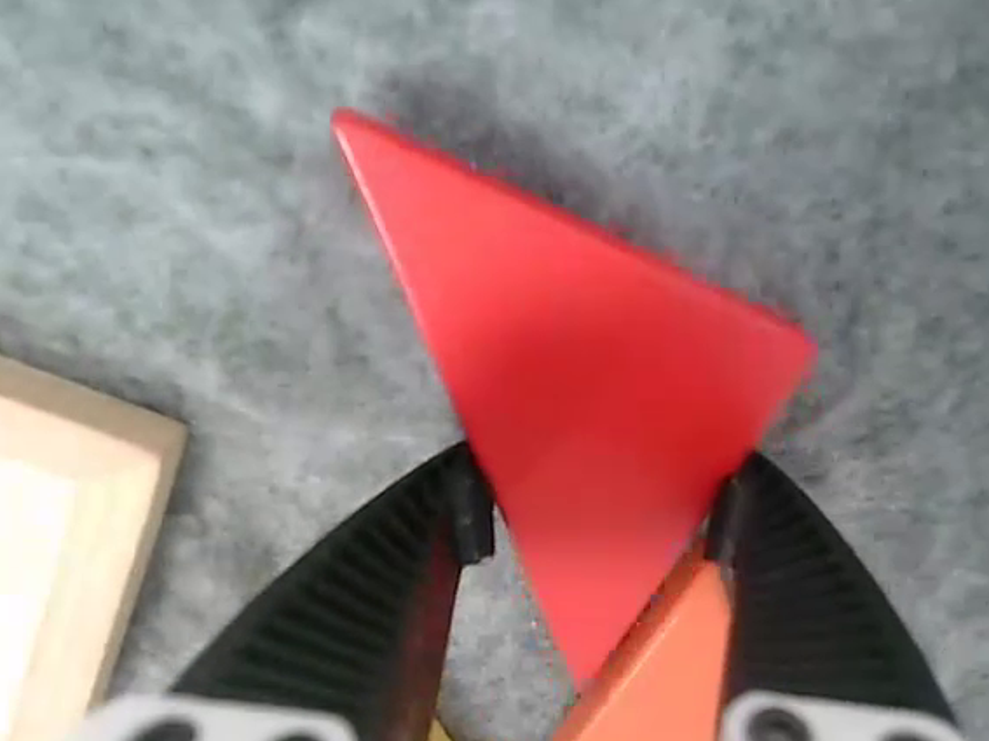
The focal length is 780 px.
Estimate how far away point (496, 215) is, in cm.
9.7
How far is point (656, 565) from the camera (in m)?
0.120
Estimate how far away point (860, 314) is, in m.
0.112
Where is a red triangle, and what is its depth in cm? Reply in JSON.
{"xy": [569, 361], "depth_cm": 10.6}
